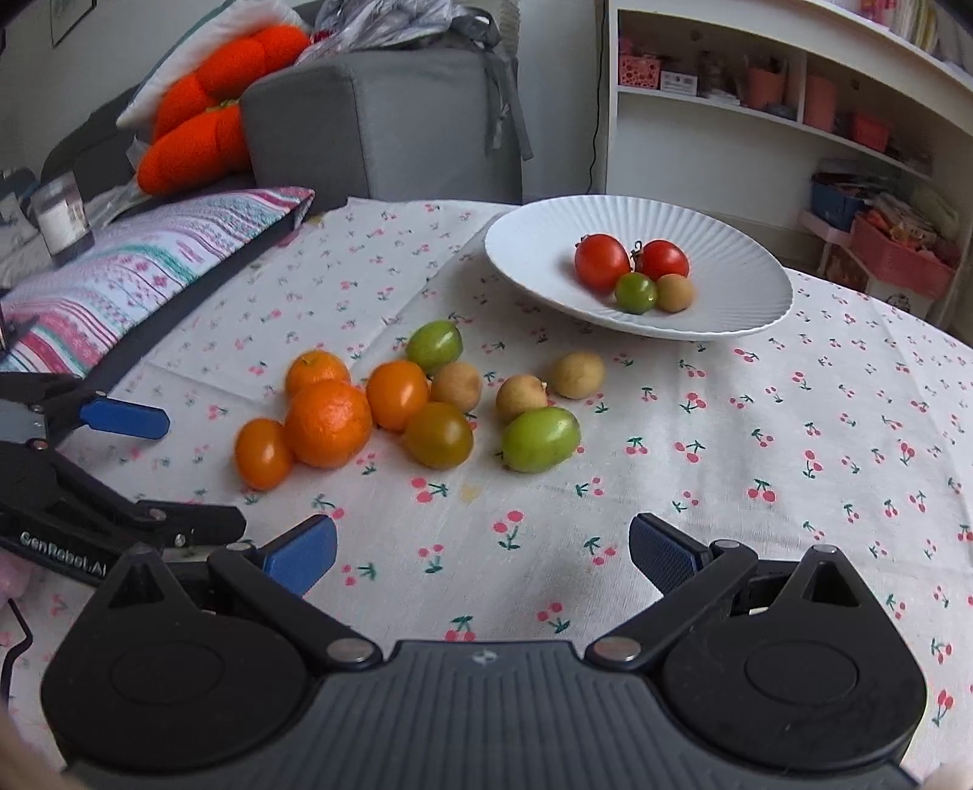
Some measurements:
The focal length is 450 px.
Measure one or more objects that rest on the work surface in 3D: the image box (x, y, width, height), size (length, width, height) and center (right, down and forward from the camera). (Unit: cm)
orange cherry tomato: [234, 418, 60, 73], [2.7, 2.7, 2.5], [-10.5, 3.0, 19.7] cm
brownish green tomato: [403, 402, 71, 68], [2.7, 2.5, 2.3], [-2.0, 2.2, 20.1] cm

